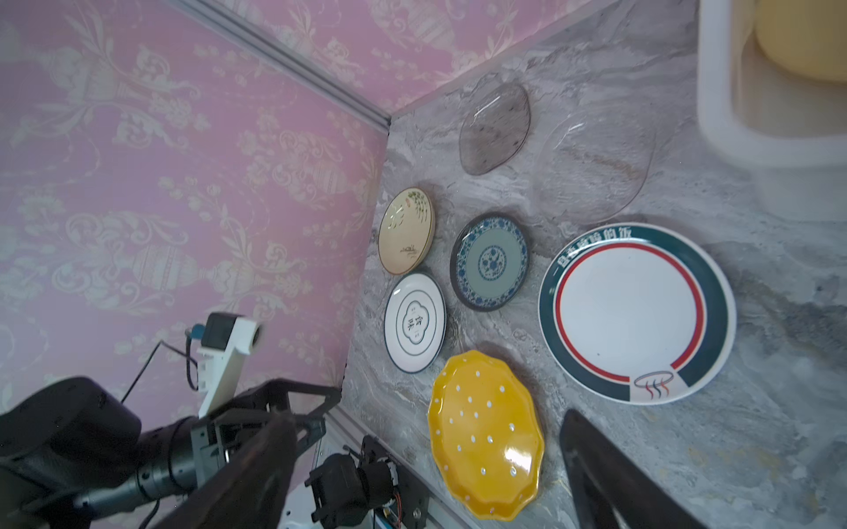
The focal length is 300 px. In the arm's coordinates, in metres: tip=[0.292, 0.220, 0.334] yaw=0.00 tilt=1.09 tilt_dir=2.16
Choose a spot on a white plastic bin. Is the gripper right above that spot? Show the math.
White plastic bin: pixel (772, 116)
Going straight down, the gripper lands at: (653, 392)
Offset right in the picture ≈ 0.145 m
Offset up in the picture ≈ 0.227 m
Picture right, in the arm's axes = (cos(yaw), sin(yaw)) = (cos(0.00), sin(0.00)) = (1.000, 0.000)
Picture up, in the arm's axes = (-sin(yaw), cos(yaw)) = (0.000, 1.000)
Move = offset right × picture right + offset up × picture up = 0.145 × (1.000, 0.000) + 0.227 × (0.000, 1.000) = (0.145, 0.227) m
Target = tip + move = (0.292, 0.220) + (0.145, 0.227) = (0.437, 0.447) m
Distance to move = √(0.145² + 0.227²) = 0.269 m
Lined up (within 0.02 m)? 0.269 ≥ 0.02, so no
